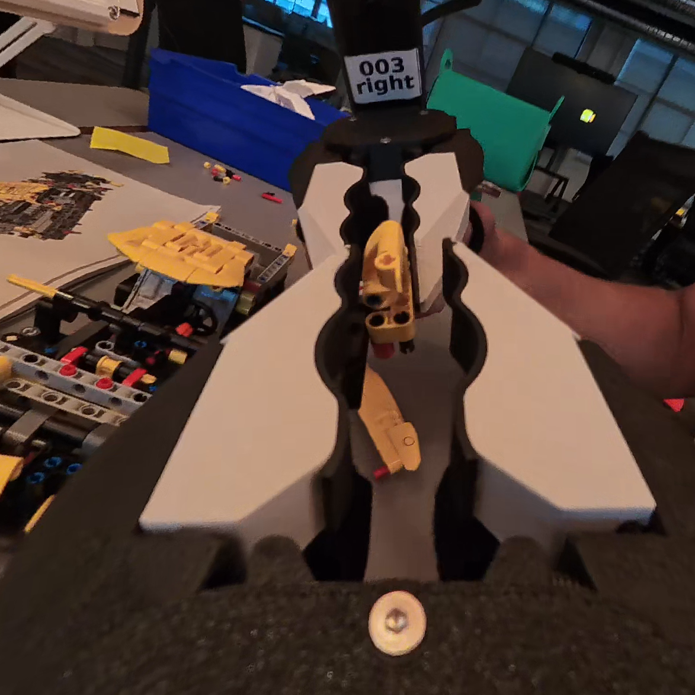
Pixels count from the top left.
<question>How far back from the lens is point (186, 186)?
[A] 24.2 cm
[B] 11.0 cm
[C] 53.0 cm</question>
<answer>[C] 53.0 cm</answer>
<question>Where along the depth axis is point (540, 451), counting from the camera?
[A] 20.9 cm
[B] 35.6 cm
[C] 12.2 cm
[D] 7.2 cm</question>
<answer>[D] 7.2 cm</answer>
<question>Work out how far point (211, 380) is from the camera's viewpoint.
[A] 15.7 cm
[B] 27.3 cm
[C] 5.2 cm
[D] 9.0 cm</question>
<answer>[D] 9.0 cm</answer>
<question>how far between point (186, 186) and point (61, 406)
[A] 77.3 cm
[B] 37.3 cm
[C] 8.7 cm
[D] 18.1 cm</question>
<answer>[B] 37.3 cm</answer>
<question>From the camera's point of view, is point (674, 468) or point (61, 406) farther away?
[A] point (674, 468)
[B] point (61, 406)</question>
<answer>[B] point (61, 406)</answer>
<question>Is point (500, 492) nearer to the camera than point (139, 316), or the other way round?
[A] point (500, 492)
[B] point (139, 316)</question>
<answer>[A] point (500, 492)</answer>
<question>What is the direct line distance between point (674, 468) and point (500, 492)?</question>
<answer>2.6 cm.</answer>
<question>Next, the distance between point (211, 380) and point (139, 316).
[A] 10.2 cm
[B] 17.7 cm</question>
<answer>[B] 17.7 cm</answer>
